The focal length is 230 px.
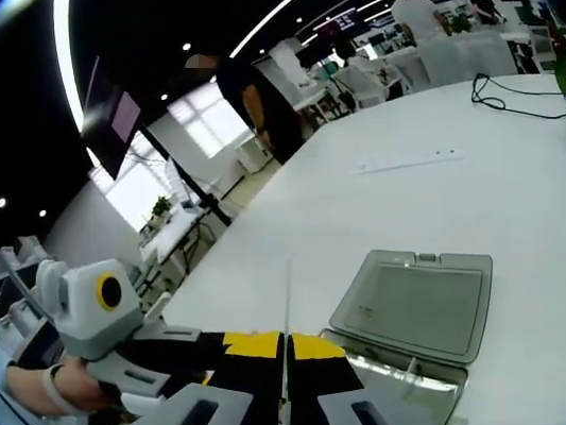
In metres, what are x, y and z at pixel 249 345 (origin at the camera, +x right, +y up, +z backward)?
(-0.015, -0.058, -0.085)

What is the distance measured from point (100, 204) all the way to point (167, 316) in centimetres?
454.1

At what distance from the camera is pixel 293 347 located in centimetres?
8.9

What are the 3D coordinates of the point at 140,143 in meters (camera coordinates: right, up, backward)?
(-3.028, 1.534, -3.968)

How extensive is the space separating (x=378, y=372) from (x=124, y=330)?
0.789 feet

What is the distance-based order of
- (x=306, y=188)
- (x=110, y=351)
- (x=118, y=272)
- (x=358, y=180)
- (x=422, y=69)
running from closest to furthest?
1. (x=110, y=351)
2. (x=118, y=272)
3. (x=358, y=180)
4. (x=306, y=188)
5. (x=422, y=69)

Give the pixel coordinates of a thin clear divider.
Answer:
[287,289]

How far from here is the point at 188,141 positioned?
14.930 feet

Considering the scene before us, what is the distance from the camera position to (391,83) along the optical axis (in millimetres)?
1636

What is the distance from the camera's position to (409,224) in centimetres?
30.3

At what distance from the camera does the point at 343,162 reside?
2.062 ft

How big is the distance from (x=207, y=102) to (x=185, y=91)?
63.8 cm

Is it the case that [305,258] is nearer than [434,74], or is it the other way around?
[305,258]

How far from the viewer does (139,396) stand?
0.237ft

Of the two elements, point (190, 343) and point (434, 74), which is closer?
point (190, 343)

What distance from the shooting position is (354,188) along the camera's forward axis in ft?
1.581

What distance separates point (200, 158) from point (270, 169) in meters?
1.658

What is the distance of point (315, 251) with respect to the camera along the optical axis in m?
0.401
